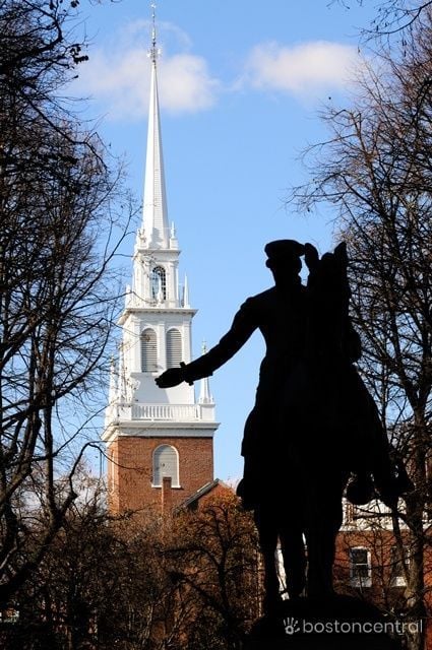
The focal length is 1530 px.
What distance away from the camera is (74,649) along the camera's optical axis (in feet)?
75.9

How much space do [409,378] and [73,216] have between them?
662 cm

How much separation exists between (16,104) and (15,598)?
10.2 meters

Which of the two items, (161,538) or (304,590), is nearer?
(304,590)

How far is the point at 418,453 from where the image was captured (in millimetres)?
19969

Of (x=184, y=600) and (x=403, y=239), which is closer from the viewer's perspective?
(x=403, y=239)

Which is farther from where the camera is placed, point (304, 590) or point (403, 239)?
point (403, 239)

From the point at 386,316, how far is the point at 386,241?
178 centimetres

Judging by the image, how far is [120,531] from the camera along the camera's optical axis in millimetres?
48781

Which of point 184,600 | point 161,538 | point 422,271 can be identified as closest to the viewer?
point 422,271

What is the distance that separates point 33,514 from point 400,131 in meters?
11.7

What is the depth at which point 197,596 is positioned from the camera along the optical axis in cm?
3803

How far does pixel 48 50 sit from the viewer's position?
1481 cm

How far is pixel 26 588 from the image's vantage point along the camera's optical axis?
77.3 feet

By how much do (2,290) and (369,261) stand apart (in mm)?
4836

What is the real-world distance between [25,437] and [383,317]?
19.0 feet

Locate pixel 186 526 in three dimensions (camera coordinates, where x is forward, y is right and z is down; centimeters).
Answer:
(5250, -101, 692)

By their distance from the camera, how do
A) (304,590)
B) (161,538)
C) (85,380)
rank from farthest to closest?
(161,538) > (85,380) > (304,590)

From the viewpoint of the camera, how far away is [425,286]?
18719 millimetres

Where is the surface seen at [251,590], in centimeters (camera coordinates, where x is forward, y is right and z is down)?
(3216, 75, 559)

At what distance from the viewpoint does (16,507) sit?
2483 centimetres

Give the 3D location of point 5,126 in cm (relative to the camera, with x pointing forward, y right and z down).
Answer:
(1666, -229, -216)

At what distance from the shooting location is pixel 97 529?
988 inches
